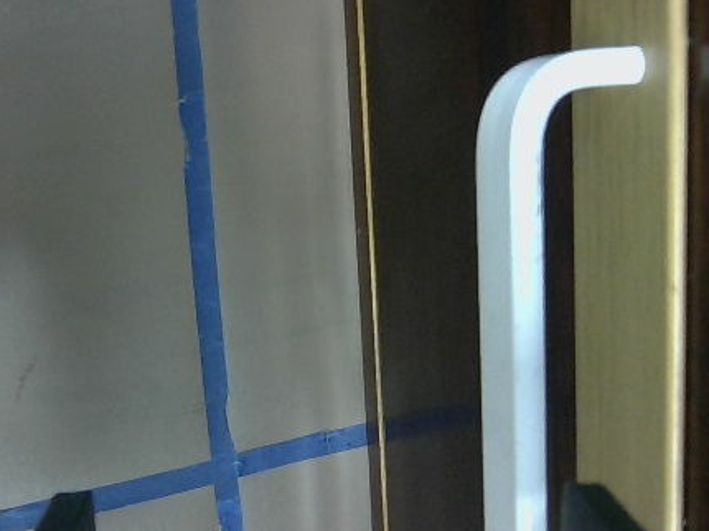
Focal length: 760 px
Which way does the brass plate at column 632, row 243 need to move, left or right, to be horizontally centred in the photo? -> left
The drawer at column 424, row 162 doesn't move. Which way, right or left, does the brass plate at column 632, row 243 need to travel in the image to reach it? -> left
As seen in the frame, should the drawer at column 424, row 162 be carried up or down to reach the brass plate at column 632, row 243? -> down
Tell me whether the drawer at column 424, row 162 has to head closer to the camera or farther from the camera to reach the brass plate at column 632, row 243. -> closer
